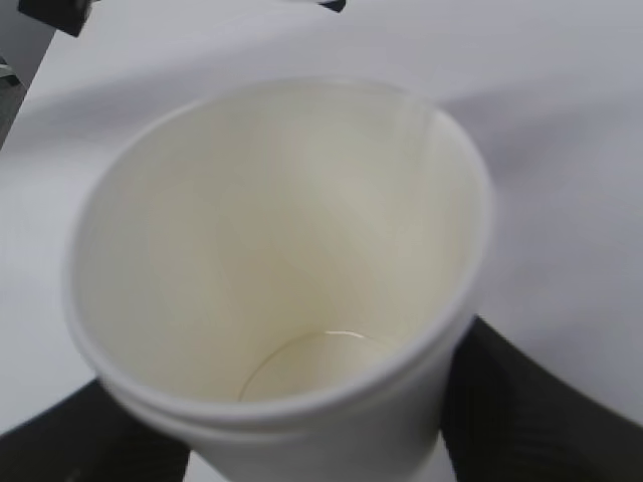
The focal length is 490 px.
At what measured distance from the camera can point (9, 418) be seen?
0.744 feet

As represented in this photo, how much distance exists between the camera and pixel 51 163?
37.1cm

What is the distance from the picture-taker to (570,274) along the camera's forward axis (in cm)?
22.1

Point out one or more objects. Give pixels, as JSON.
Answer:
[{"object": "paper cup", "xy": [282, 272]}]

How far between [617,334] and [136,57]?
0.45 meters

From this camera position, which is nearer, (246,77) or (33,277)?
(33,277)

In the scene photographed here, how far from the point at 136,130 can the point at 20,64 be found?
2.444 feet

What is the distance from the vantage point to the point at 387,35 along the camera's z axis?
40.2 centimetres

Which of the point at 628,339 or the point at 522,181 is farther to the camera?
the point at 522,181

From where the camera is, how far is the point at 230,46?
1.468 feet

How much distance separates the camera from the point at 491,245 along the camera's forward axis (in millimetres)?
239

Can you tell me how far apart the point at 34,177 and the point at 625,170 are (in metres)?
0.38

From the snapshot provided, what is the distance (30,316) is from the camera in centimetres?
26.7

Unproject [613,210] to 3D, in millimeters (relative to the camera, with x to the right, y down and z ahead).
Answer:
(140, -6, 240)

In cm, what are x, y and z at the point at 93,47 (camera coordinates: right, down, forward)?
(-23.6, -18.0, 51.1)

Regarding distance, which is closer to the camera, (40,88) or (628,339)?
(628,339)

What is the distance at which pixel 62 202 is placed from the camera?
0.33 meters

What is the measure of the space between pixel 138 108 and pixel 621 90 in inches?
13.62
